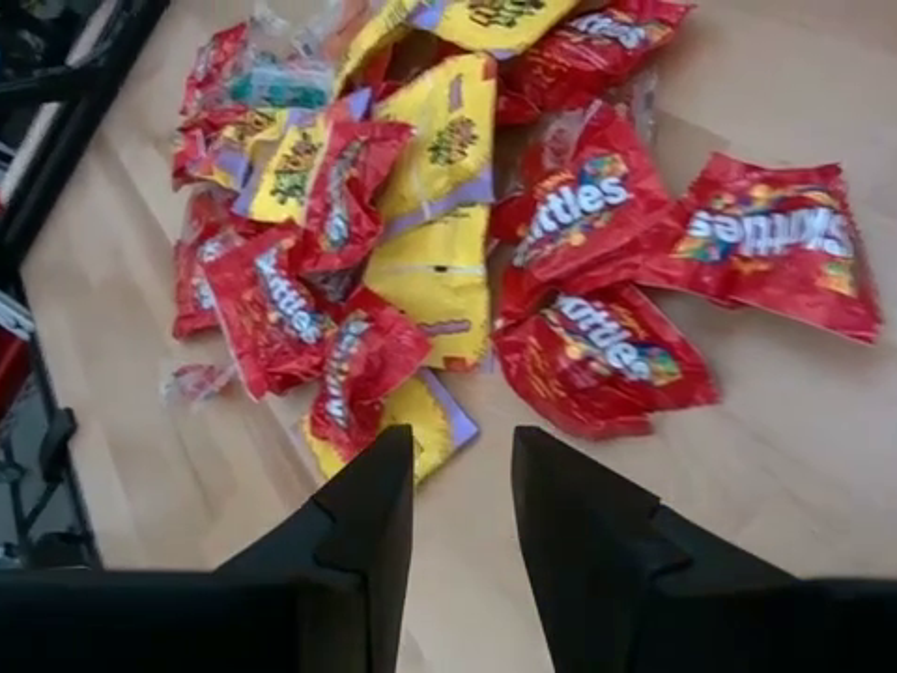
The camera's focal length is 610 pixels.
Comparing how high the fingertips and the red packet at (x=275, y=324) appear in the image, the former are lower.
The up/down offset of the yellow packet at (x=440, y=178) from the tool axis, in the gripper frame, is 3cm up.
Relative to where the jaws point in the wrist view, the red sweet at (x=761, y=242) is 2cm up.
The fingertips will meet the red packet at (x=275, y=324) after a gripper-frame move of 8cm left, 5cm down and 20cm forward.
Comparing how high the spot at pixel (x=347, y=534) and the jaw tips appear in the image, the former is lower.
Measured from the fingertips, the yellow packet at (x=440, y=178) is 17cm away.
